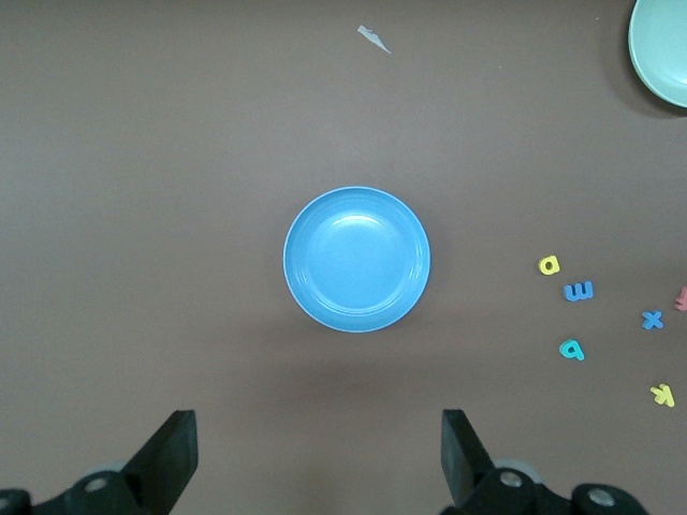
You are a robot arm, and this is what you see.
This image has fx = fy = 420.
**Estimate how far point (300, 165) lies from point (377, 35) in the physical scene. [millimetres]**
About 201 millimetres

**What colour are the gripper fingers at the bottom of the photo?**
Black

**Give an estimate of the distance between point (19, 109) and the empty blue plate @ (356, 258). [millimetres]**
About 516 millimetres

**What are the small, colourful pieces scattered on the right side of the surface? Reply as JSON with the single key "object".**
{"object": "toy letters"}

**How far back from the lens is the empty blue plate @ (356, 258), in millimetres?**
About 578 millimetres

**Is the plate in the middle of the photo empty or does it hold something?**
It is empty

